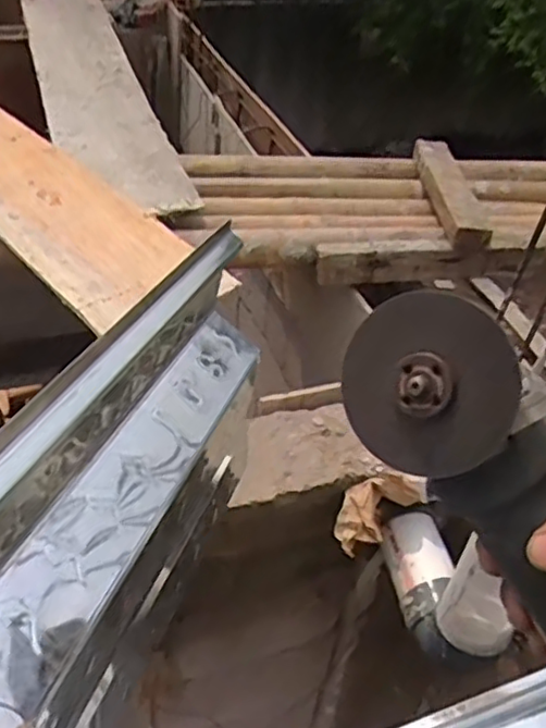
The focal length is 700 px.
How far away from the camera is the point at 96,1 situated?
6.105ft

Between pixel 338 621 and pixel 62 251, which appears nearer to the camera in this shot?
pixel 62 251

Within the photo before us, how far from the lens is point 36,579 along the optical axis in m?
0.36

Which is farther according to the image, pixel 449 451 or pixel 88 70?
pixel 88 70

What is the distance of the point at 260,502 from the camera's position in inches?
31.73

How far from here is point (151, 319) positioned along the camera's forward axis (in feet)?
1.45

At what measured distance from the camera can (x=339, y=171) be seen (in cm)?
127.3

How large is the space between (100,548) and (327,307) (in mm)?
1067

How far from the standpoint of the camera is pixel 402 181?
129.1cm

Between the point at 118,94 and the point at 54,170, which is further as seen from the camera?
the point at 118,94

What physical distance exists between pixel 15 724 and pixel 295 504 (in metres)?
0.53

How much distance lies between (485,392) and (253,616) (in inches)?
29.85

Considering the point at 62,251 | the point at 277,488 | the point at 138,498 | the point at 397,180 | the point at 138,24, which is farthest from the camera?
the point at 138,24

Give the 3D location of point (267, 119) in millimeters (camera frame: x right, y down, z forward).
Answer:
(-14, -570, 1663)

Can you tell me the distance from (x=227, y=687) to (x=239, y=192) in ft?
2.62

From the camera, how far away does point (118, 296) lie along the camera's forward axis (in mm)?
893

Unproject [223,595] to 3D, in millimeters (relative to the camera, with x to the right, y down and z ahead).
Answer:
(-64, 301, 907)

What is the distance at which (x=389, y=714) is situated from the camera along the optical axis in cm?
125.2

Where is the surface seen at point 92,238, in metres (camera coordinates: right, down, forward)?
(-0.251, -0.174, 0.984)

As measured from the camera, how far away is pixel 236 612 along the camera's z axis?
94.4 cm

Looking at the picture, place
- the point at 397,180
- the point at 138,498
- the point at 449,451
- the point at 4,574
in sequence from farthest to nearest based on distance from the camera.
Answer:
the point at 397,180
the point at 138,498
the point at 4,574
the point at 449,451

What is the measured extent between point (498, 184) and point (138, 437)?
1.04 m

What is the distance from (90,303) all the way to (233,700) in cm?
66.1
